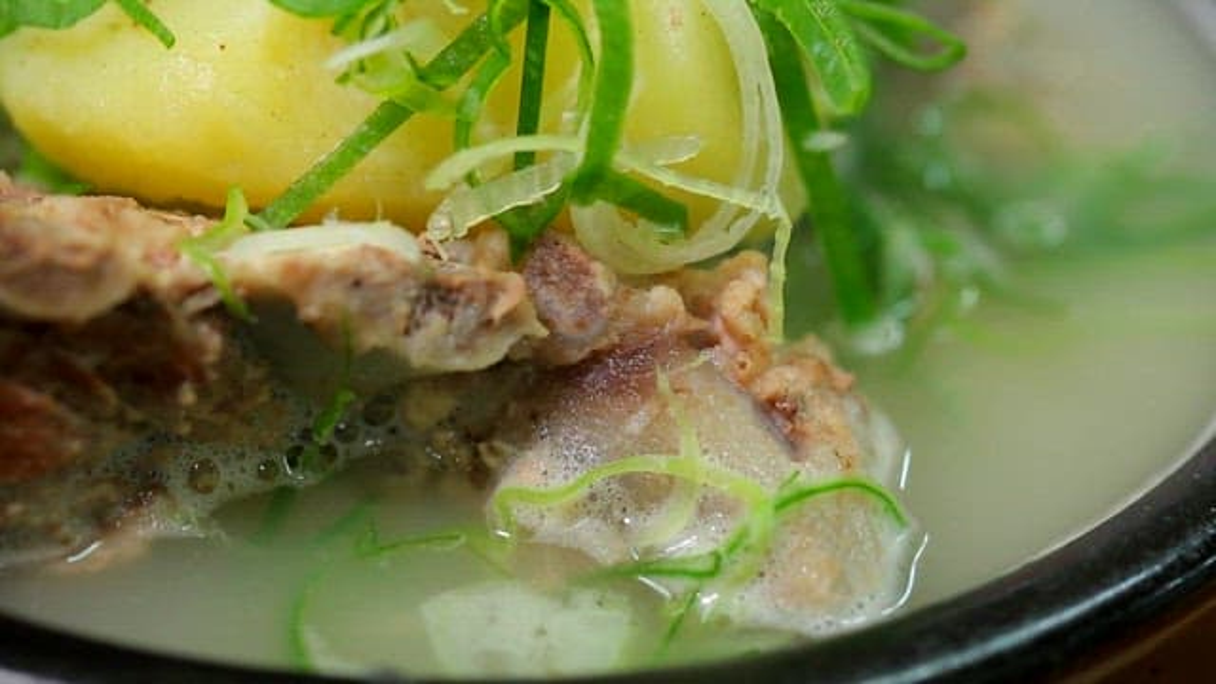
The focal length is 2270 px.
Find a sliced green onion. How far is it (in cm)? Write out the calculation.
Location: (821, 183)
Edges: (764, 12), (863, 320)
Size in the image = sqrt((863 - 764)**2 + (320 - 12)**2) = 324 px
Physical size ~ 3.2 cm
Depth = focal length * physical size / size in the image = 2270 * 3.2 / 324 = 22.4 cm
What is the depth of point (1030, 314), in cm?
23.4
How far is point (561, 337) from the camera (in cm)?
19.4
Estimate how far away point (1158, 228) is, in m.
0.245
